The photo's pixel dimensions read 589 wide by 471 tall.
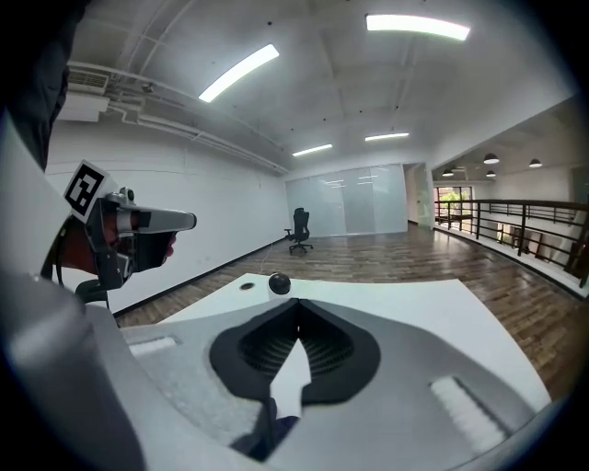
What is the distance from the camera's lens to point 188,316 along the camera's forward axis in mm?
320

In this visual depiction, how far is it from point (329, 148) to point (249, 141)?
2.582m

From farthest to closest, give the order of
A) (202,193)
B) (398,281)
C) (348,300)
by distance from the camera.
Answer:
1. (202,193)
2. (398,281)
3. (348,300)

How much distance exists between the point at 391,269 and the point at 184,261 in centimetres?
346.0

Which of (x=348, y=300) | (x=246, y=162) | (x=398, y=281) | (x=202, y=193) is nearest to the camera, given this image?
(x=348, y=300)

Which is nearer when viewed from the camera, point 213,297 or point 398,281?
point 213,297

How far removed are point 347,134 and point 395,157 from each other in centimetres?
168.0

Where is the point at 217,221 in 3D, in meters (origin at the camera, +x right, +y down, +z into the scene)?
(-1.755, -0.255, 2.775)

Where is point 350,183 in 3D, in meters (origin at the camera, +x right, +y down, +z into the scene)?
(1.662, -1.586, 4.166)

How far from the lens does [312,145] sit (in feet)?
13.923

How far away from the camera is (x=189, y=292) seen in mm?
1785

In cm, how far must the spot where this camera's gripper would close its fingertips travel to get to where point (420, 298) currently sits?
38.1

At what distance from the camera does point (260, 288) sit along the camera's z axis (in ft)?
1.602

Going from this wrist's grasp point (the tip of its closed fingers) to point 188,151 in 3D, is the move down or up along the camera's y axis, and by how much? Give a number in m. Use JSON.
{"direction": "up", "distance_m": 1.672}

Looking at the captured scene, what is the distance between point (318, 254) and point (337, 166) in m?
3.022

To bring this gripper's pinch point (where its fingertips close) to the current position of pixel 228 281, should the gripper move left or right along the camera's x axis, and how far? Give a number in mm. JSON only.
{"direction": "left", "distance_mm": 1174}

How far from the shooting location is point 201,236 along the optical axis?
7.949 ft

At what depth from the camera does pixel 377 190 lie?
3872mm

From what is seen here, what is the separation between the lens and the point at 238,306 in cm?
38.0

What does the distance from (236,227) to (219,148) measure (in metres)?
1.836

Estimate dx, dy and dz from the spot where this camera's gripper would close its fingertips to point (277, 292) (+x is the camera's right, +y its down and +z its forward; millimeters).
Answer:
(-42, 88, 207)

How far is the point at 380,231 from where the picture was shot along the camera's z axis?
13.136 feet

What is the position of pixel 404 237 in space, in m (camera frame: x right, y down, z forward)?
(2.775, 0.128, 3.120)

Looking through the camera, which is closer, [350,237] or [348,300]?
[348,300]

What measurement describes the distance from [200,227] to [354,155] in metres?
4.722

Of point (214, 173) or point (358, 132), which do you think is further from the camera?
point (358, 132)

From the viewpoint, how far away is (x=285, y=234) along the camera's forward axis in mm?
5106
